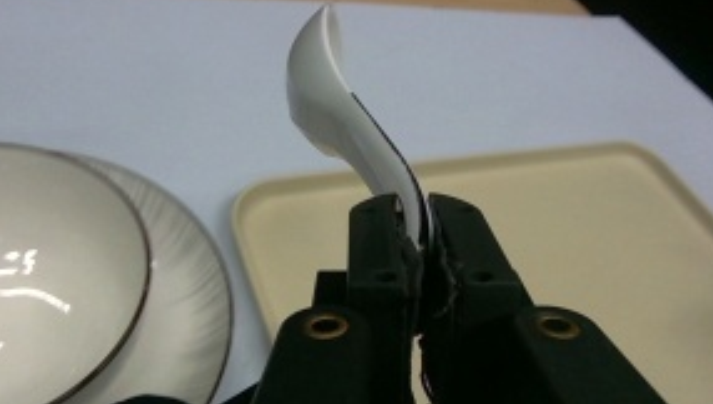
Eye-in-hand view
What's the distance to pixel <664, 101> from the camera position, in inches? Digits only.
22.5
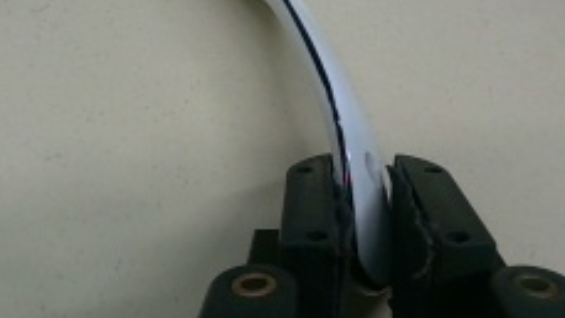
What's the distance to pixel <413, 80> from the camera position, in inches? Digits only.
5.5
